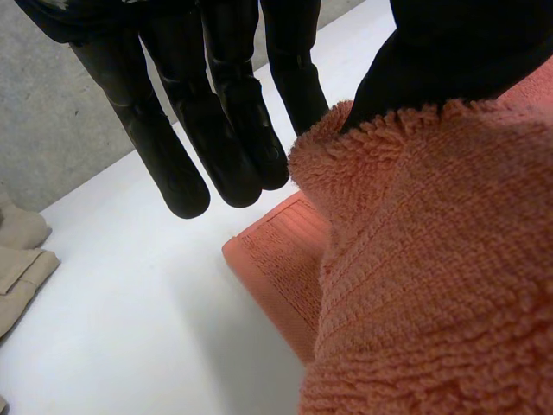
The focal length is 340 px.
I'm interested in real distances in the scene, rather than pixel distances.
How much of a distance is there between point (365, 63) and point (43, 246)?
484 millimetres

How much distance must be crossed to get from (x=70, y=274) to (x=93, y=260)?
2.6cm

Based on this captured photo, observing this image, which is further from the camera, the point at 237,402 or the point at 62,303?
the point at 62,303

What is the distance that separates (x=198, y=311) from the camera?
0.227m

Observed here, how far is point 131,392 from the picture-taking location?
20.0 centimetres

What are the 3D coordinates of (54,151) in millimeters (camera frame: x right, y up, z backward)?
(-366, 97, -553)

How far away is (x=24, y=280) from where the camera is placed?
328 mm

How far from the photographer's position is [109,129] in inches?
23.02

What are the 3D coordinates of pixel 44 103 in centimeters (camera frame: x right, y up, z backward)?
(-36.3, 16.7, -52.4)

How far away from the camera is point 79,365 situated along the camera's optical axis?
0.774 ft

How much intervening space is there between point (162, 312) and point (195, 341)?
0.046 meters

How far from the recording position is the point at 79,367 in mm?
234

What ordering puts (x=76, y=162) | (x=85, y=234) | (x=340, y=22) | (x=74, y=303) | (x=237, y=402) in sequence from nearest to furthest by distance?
(x=237, y=402) → (x=74, y=303) → (x=85, y=234) → (x=76, y=162) → (x=340, y=22)

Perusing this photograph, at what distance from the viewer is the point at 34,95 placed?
1.689 feet

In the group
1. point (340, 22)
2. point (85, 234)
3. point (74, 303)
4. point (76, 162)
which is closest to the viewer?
point (74, 303)

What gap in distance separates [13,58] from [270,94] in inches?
14.84

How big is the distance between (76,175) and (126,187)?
0.578 ft

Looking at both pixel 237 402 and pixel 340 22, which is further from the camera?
pixel 340 22

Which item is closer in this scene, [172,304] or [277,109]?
[172,304]

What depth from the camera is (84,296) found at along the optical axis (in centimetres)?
29.8

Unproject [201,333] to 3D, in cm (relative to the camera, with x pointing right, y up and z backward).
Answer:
(-4.7, -7.7, -21.1)

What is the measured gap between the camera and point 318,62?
0.542 meters

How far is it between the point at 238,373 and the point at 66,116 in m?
0.542
